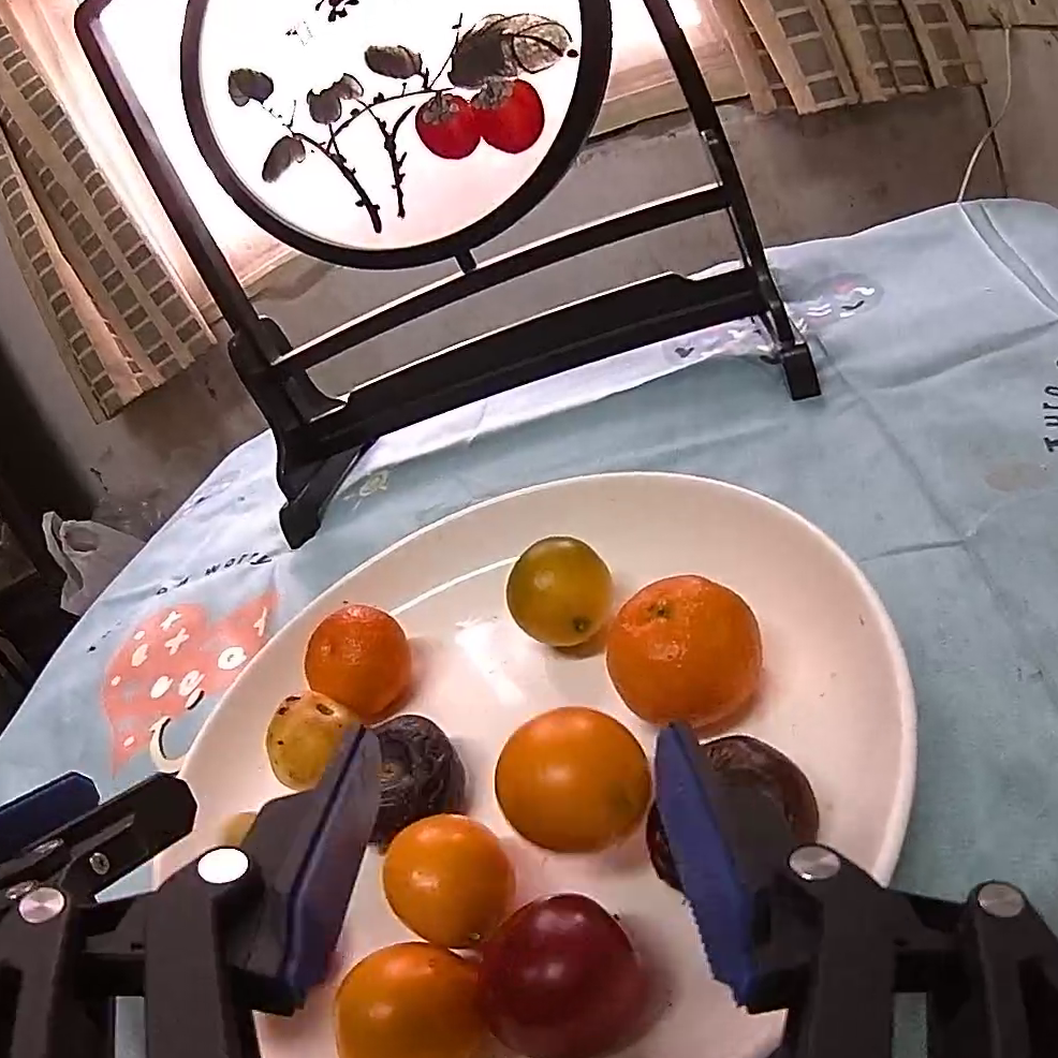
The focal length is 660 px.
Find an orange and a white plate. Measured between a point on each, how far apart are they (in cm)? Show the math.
Orange: at (682, 647), depth ≈ 17.6 cm
White plate: at (838, 691), depth ≈ 16.7 cm
Offset in the image plane ≈ 4.6 cm
Depth offset = 17.6 − 16.7 = 0.9 cm
Total distance = √(offset in the image plane² + depth offset²) = √(4.6² + 0.9²) = 4.7 cm
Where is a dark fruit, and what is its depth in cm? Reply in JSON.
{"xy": [563, 990], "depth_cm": 11.4}
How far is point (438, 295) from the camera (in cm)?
39.4
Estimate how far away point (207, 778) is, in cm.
23.5
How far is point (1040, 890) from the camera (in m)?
0.107
